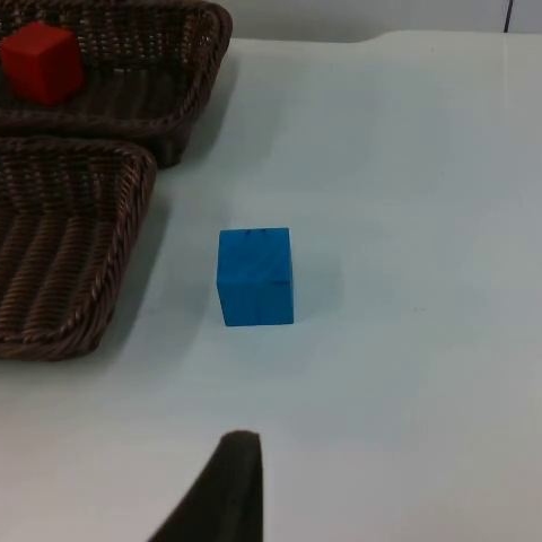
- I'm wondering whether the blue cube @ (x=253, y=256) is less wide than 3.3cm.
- No
